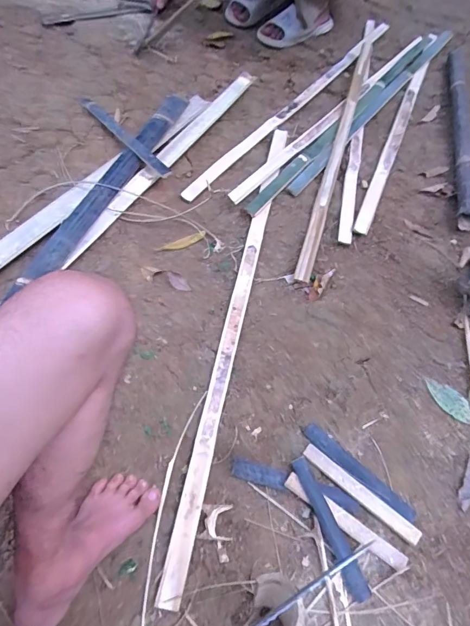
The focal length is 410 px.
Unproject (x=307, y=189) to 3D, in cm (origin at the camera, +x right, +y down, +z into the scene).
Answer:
(17.3, -29.4, 98.1)

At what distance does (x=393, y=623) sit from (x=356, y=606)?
0.177ft

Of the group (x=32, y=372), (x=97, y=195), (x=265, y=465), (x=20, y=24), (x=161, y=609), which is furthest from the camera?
(x=20, y=24)

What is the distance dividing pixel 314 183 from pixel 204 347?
0.49 metres

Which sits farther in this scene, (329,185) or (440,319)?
(329,185)

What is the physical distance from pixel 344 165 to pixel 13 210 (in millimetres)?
783

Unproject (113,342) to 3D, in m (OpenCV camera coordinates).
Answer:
(-0.117, 0.028, 0.396)

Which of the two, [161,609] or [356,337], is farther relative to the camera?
[356,337]

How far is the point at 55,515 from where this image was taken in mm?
467

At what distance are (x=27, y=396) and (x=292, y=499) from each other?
476 mm

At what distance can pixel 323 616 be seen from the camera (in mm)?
595

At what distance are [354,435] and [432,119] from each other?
0.97 m

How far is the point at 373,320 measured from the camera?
0.83 meters

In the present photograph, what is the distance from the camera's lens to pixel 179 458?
2.302ft

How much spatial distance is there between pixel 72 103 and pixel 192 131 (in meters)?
0.32

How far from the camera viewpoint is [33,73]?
44.26 inches

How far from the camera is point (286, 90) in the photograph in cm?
119.9

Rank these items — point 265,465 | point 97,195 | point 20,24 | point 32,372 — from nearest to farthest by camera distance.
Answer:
point 32,372, point 265,465, point 97,195, point 20,24

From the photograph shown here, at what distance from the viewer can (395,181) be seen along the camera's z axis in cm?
100.1

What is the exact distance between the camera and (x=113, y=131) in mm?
1012

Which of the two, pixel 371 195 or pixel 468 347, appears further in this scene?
pixel 371 195

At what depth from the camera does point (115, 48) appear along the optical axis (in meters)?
1.15

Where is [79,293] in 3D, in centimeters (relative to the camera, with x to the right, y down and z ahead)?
(-14.2, -1.8, 37.4)
